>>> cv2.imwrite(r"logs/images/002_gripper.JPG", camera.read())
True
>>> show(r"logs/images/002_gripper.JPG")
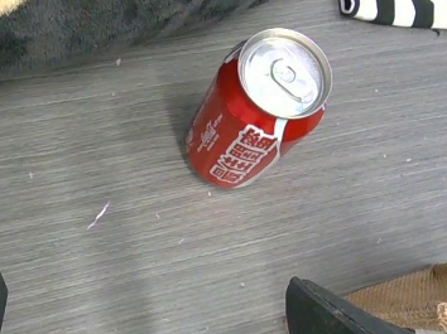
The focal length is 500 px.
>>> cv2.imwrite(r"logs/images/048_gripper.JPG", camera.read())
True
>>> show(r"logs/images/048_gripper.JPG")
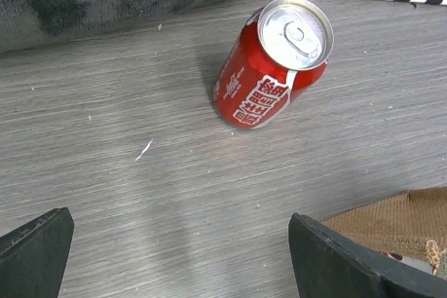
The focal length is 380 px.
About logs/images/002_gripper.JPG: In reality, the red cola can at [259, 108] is 59 mm wide.
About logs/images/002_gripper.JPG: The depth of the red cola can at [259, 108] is 261 mm.
